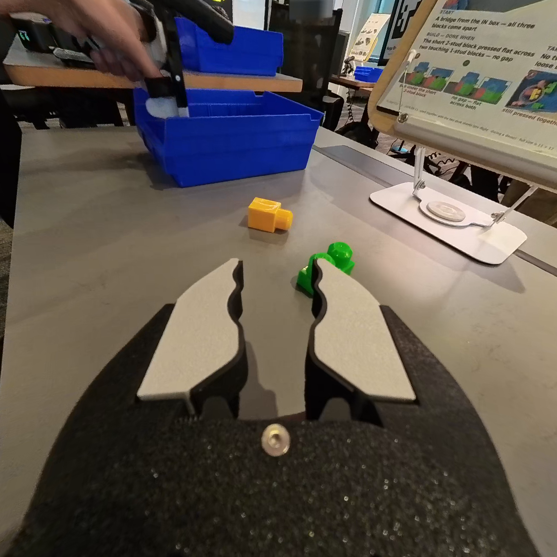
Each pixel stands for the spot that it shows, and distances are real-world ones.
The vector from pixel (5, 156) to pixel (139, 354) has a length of 96.2 centimetres.
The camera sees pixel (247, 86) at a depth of 69.6 centimetres.
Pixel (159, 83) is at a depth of 33.2 centimetres.
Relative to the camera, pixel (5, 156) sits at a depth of 63.4 centimetres.
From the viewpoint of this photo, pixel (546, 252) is 36.6 centimetres away.
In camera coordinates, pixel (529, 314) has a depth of 26.6 centimetres.
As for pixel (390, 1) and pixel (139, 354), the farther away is pixel (390, 1).
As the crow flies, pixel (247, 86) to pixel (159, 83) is 47.5 centimetres.
